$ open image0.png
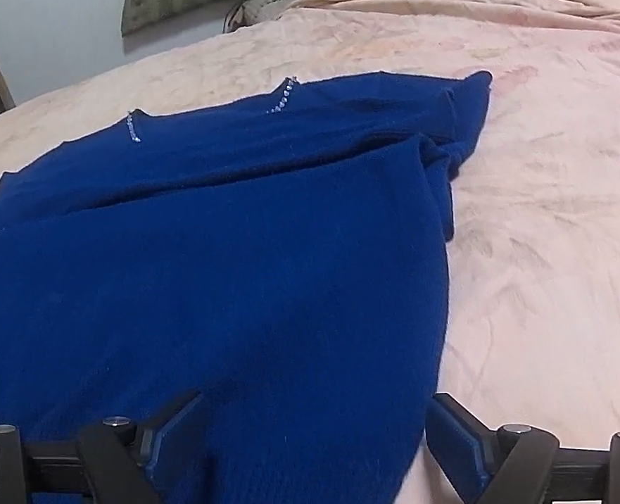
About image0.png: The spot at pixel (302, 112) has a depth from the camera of 393 mm.
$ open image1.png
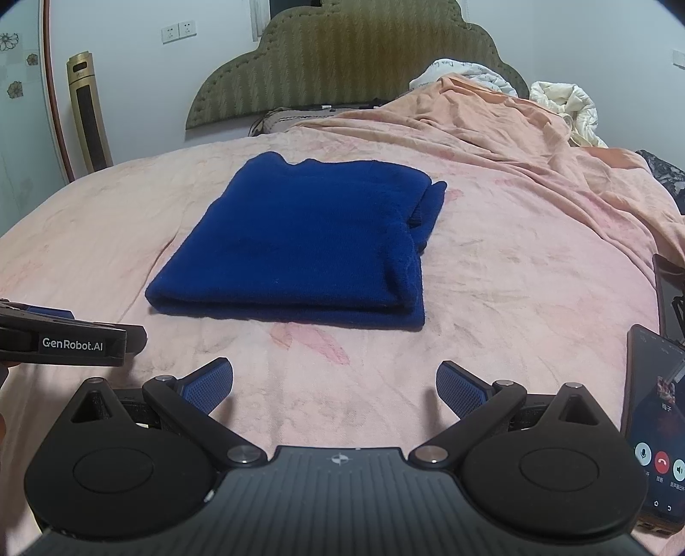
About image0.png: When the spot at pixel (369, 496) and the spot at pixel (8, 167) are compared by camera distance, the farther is the spot at pixel (8, 167).
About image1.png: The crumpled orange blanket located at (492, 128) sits 556 mm from the camera.
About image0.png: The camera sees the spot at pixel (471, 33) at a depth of 485 mm.
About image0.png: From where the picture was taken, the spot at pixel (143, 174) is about 362 mm away.
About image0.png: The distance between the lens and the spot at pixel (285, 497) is 154 mm.
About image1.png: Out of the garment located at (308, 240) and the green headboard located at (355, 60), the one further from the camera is the green headboard.
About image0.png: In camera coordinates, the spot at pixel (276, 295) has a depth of 224 mm.
